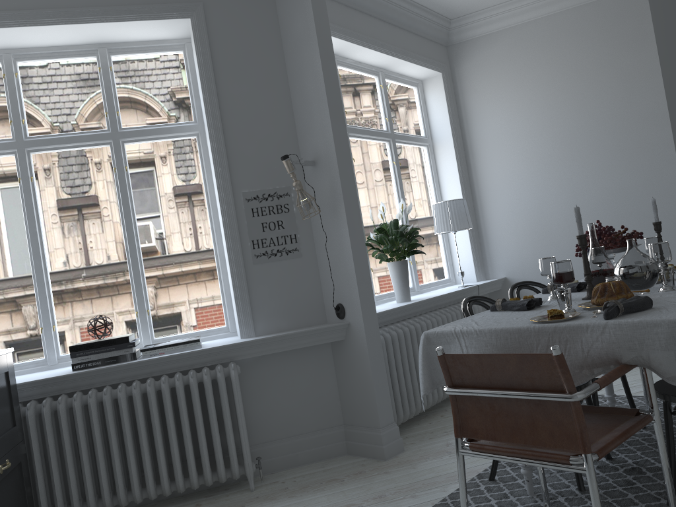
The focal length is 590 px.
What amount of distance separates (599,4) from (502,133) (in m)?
1.36

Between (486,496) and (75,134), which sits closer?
(486,496)

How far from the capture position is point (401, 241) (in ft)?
14.1

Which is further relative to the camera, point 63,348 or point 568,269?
point 63,348

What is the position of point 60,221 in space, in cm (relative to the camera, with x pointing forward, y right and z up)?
(374, -177, 20)

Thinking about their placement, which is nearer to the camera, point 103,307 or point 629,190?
point 103,307

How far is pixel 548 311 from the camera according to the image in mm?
2254

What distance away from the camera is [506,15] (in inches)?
215

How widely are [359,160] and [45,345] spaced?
2684 mm

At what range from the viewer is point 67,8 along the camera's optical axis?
3.49m

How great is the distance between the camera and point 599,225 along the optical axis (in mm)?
3426

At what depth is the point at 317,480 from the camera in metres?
3.32

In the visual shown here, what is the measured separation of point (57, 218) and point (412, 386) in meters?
2.60

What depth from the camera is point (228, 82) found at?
369 cm

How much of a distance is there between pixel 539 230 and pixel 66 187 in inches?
158

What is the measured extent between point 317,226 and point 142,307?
1247mm

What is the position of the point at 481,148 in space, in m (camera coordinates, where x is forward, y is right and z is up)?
(5.67, 1.39, 1.02)

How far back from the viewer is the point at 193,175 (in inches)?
156

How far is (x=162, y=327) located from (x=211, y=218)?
0.79m

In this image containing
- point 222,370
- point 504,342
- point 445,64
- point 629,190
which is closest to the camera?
point 504,342

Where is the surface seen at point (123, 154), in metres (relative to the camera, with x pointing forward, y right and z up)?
(3.84, -1.40, 0.65)

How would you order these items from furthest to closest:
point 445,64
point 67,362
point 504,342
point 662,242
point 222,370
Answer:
point 445,64, point 67,362, point 222,370, point 662,242, point 504,342

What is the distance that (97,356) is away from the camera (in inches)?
131
